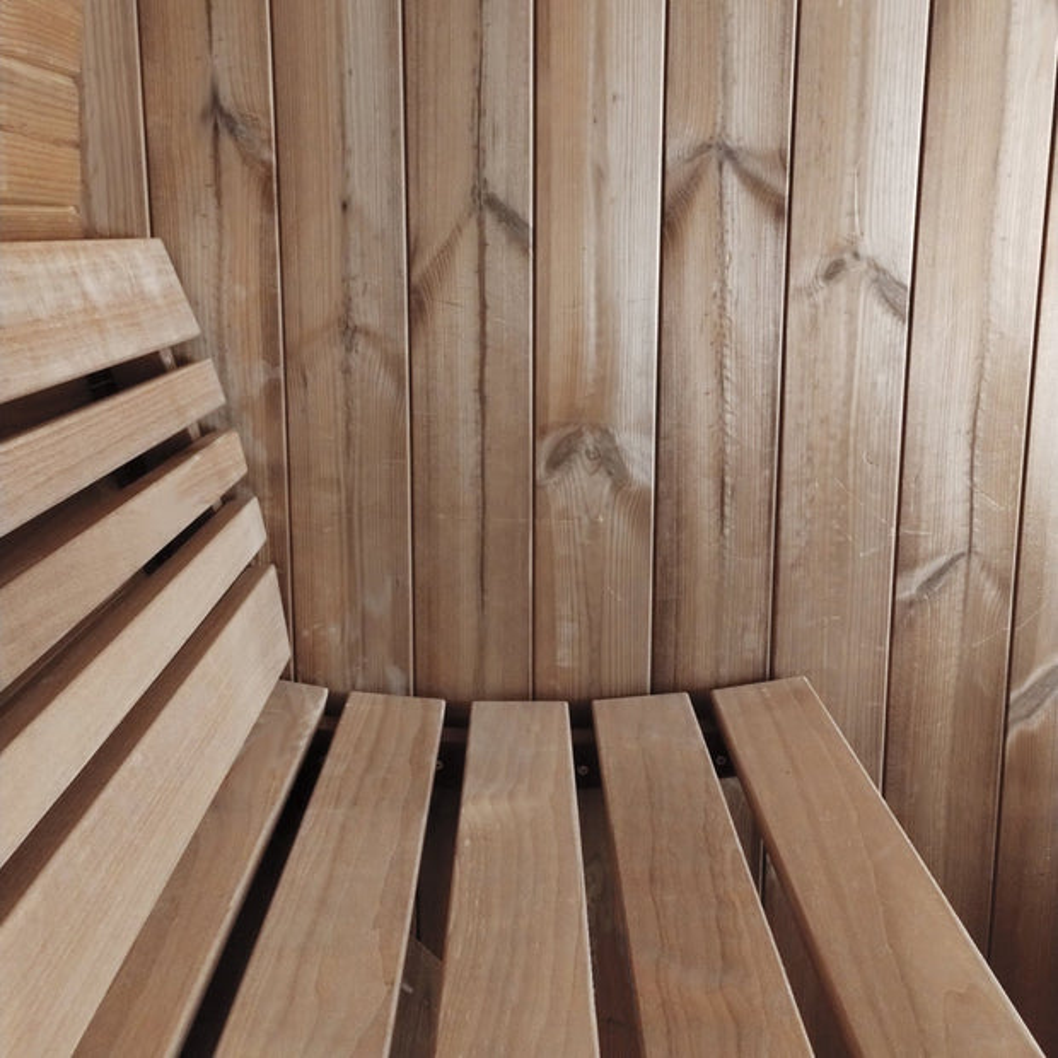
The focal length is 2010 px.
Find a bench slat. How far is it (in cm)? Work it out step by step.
Pixel: (860, 884)
Endpoints: (744, 686), (959, 1052)
Span in pixels = sqrt((959 - 744)^2 + (1052 - 686)^2) = 424 px
True span: about 27.8 cm
Depth = focal length * true span / span in pixels = 2010 * 27.8 / 424 = 131.8 cm
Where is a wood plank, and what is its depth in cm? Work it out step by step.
Pixel: (343, 891)
Endpoints: (296, 1052), (405, 700)
Span in pixels = sqrt((405 - 296)^2 + (1052 - 700)^2) = 368 px
True span: about 24.2 cm
Depth = focal length * true span / span in pixels = 2010 * 24.2 / 368 = 132.2 cm
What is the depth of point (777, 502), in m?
1.67
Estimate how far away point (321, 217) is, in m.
1.58
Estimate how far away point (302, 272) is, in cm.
159.6
